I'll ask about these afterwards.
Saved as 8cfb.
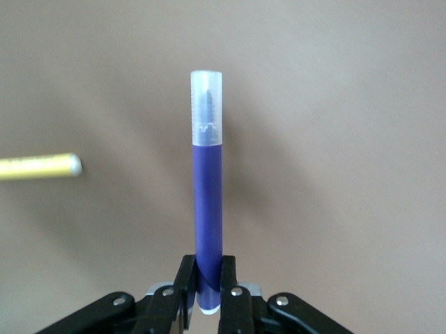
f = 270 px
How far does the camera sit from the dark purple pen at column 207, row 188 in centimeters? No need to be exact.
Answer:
14
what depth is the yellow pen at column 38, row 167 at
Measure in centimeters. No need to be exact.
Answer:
28
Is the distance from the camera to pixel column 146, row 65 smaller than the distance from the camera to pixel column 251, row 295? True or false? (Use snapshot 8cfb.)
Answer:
False.
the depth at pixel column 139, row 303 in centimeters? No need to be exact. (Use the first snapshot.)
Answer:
12
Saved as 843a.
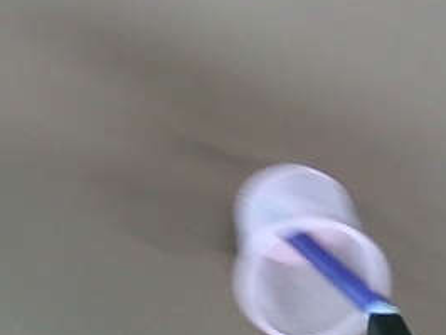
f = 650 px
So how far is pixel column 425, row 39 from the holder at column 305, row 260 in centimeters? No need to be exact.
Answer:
18
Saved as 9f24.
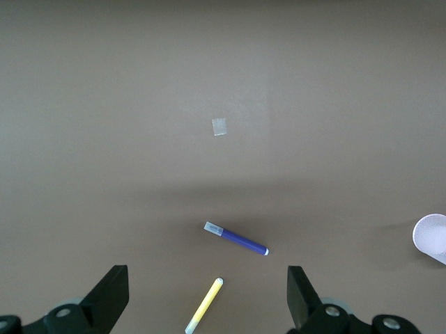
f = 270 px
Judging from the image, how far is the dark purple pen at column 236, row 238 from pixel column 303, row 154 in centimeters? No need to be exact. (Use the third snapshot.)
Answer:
20
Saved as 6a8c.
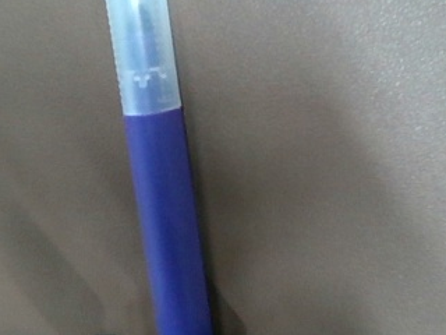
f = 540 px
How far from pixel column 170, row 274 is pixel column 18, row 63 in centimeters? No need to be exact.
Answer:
7
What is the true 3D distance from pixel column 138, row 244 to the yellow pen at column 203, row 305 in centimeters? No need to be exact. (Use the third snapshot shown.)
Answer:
17
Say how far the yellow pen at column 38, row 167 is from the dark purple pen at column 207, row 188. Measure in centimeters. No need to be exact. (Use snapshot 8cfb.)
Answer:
23
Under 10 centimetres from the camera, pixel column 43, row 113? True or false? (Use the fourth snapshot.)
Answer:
False.
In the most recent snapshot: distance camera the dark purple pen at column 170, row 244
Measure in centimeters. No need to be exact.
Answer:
14
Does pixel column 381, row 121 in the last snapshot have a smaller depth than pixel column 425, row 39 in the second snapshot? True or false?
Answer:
True.
